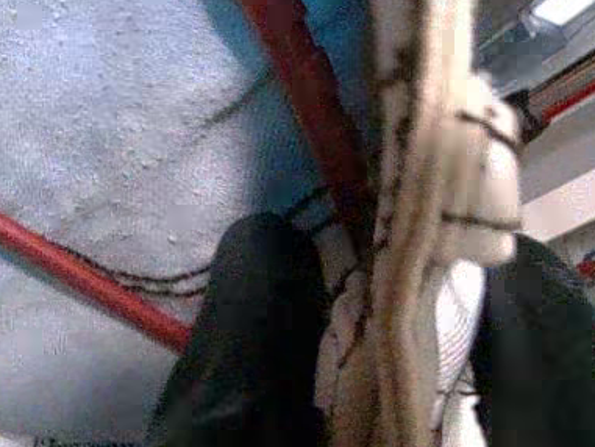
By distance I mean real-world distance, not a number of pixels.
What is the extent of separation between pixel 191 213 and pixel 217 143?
0.012m

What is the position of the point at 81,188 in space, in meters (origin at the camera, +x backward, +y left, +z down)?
(-0.107, 0.035, -0.006)

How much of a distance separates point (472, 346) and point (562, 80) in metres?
0.338

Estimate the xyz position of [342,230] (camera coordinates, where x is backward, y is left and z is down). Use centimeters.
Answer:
(-8.5, -0.6, 0.1)

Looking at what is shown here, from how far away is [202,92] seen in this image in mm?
92

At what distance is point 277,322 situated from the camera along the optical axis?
0.230 feet

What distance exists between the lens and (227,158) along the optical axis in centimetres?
9.3

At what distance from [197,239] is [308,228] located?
0.019 metres

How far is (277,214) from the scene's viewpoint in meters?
0.088

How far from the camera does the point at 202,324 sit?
72 mm

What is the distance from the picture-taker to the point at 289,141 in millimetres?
88

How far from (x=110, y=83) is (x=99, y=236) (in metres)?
0.025

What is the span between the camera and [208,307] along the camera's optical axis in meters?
0.075

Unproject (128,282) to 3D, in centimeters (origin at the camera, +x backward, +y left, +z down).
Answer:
(-10.6, 2.7, 1.0)

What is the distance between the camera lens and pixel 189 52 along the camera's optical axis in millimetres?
89

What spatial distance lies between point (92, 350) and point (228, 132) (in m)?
0.049

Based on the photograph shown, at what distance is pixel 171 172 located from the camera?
0.099 meters

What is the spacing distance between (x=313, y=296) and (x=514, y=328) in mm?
24
